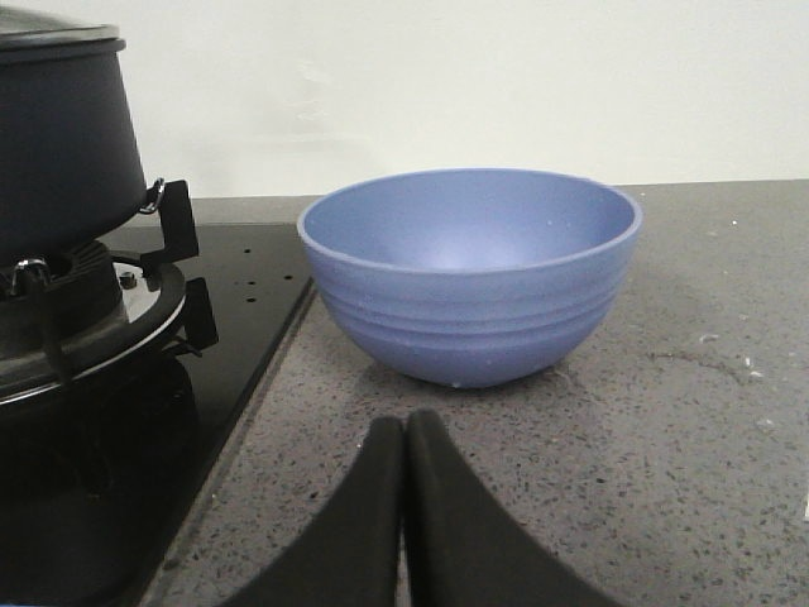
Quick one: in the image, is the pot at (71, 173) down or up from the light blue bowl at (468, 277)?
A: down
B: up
B
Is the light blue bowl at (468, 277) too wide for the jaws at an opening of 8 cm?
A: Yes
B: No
A
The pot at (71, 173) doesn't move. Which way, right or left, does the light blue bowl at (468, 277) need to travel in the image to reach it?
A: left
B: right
A
